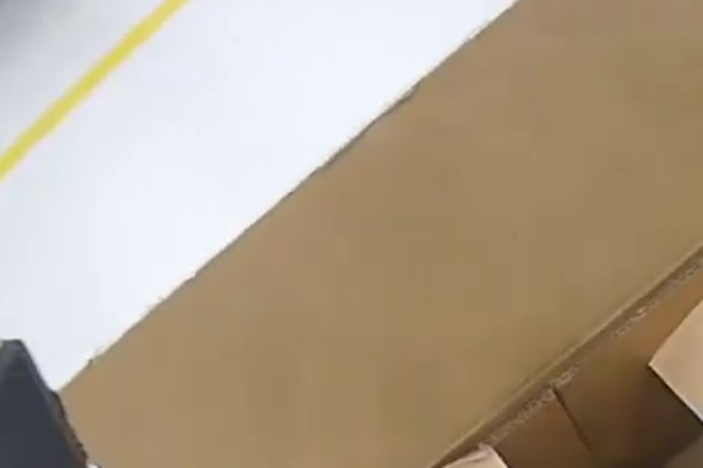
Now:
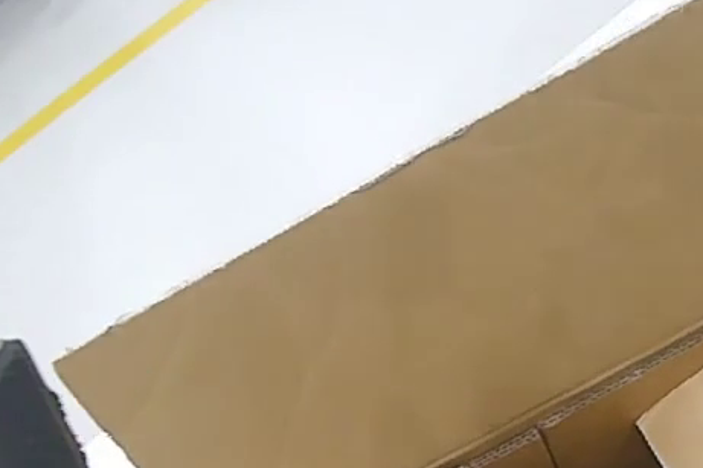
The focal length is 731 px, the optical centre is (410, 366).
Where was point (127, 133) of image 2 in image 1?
[137, 123]
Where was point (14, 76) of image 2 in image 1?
[22, 76]
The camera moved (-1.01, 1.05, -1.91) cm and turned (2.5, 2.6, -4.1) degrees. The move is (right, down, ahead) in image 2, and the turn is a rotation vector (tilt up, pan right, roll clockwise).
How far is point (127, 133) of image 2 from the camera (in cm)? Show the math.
In image 1: (137, 123)
Lens distortion: small
Without the rotation = (137, 123) rotated by (-2.5, -2.6, 4.1) degrees = (120, 134)
Parallax in x = 120 − 127 = -7 px, too small to triangulate
Depth by eye ≈ 185.4 cm
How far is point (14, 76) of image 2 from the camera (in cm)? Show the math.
In image 1: (22, 76)
Lens distortion: too large to triangulate
Depth by eye ≈ 217.8 cm
